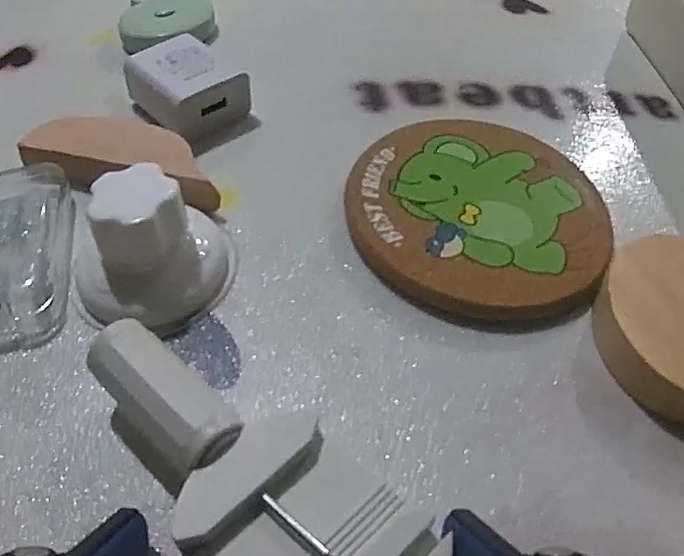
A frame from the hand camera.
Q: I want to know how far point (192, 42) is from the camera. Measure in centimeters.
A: approximately 27.3 centimeters
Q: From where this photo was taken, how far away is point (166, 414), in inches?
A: approximately 6.0 inches
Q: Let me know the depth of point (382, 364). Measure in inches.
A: approximately 7.6 inches
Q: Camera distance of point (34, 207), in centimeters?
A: approximately 23.0 centimeters
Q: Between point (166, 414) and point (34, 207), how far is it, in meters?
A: approximately 0.123 meters
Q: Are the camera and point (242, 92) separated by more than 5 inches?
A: yes
